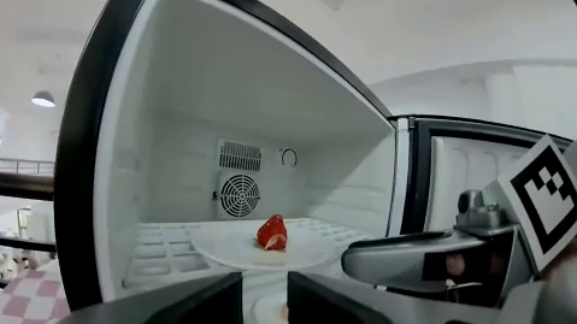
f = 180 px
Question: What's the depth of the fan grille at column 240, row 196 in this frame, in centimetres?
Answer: Along the camera's viewing axis, the fan grille at column 240, row 196 is 33.1 centimeters out.

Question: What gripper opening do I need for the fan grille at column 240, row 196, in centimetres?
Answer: Measured across, the fan grille at column 240, row 196 comes to 8.0 centimeters.

